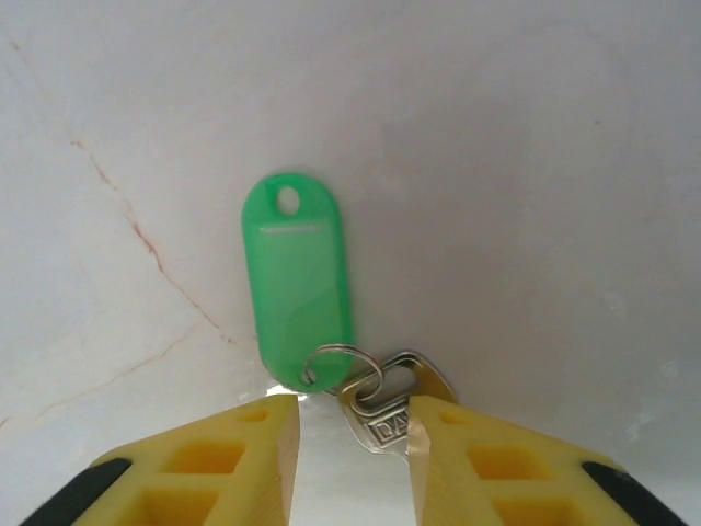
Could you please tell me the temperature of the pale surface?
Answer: I'm sorry, but I can't tell its temperature from a photo.
Estimate, in the real 3D scene, the distance from the silver key at [386, 416] to the bright green oval tag at [296, 287]. [inches]
Answer: 1.4
Work out how far point [220, 424] is from the camera's viewpoint. [inches]
Answer: 3.0
By how much does the camera's distance to the silver key at [386, 416] exceed its distance to point [583, 93] (inches)?
Answer: 0.9
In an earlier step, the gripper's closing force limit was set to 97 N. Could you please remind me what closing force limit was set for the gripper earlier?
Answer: The gripper's closing force limit was set to 97 N.
What's the range from the camera to the bright green oval tag at [296, 287] (inches)?
Answer: 3.6
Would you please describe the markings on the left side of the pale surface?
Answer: Thin, irregular reddish-brown lines run across it, like veins or cracks.
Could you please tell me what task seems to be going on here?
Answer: The gripper seems to be reaching to pick up a key with a green tag attached.
